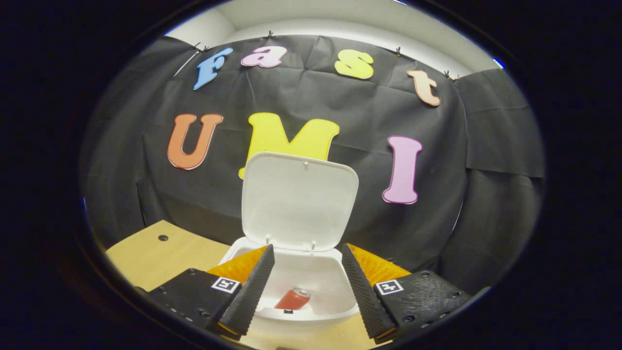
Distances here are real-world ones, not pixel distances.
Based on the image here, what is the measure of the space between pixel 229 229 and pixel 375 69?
1080 mm

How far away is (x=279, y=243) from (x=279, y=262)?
4.3 cm

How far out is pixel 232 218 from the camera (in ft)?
1.805

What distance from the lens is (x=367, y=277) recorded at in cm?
8.1

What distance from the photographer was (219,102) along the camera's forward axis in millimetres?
516

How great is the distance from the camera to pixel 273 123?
1.746ft

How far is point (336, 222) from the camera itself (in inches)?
10.06

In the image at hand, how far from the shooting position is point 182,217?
536mm

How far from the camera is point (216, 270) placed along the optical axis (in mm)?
78

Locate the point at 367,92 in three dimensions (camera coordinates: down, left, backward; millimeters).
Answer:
(-434, -240, -542)

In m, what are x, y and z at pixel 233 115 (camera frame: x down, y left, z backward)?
(-0.299, 0.326, -0.526)

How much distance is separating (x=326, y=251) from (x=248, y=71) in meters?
0.839

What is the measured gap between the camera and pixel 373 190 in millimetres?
546

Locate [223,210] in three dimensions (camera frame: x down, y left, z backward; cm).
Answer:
(13.8, 35.9, -54.5)

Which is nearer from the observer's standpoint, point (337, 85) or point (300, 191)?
point (300, 191)

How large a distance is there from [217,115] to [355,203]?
70.3 centimetres

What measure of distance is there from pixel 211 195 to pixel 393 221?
2.513 ft

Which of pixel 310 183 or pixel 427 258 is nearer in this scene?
pixel 310 183

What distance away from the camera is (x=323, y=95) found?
1.777 feet

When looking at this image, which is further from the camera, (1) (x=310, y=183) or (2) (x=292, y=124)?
(2) (x=292, y=124)

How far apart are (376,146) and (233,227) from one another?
2.227 feet
